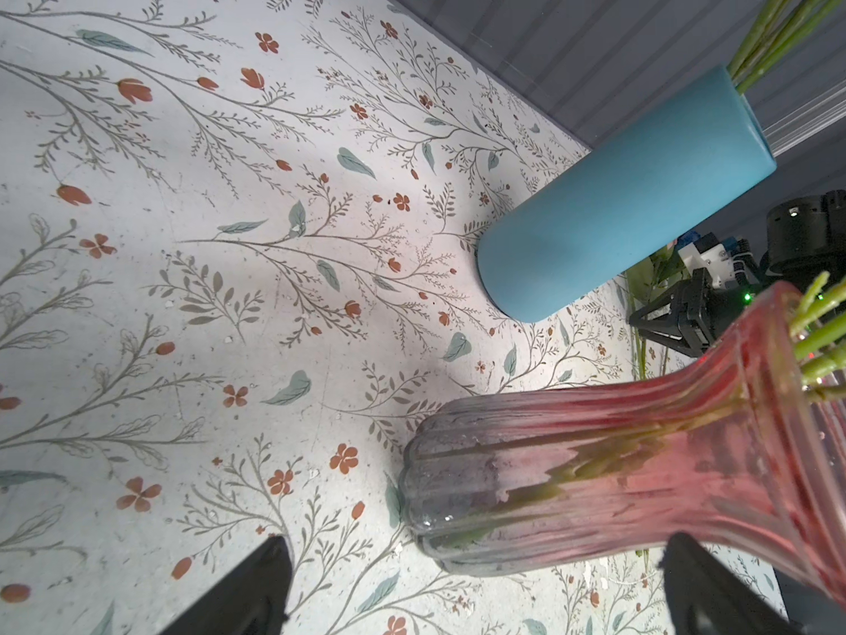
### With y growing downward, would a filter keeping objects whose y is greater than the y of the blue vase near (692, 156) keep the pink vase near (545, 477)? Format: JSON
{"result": "yes"}

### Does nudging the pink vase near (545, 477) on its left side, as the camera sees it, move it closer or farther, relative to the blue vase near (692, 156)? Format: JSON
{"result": "closer"}

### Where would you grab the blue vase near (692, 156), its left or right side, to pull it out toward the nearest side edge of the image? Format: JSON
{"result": "right"}

